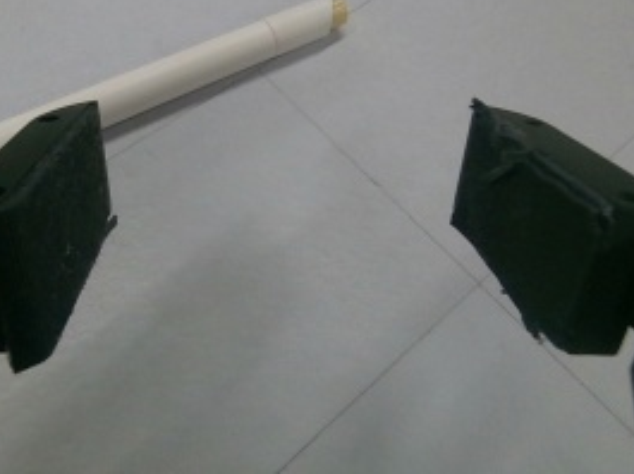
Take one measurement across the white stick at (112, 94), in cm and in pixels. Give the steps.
Real size ~ 1.3 cm
Edges: (107, 80), (123, 120)
Size in pixels = sqrt((123 - 107)**2 + (120 - 80)**2) = 43 px
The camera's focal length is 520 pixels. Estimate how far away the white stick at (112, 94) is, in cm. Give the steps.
Distance from the camera = focal length * real size / size in pixels = 520 * 1.3 / 43 = 15.7 cm
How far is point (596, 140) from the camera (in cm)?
15.9
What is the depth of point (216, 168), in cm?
15.2
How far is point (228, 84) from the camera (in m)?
0.167
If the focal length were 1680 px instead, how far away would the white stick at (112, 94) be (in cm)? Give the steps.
Distance from the camera = focal length * real size / size in pixels = 1680 * 1.3 / 43 = 50.8 cm
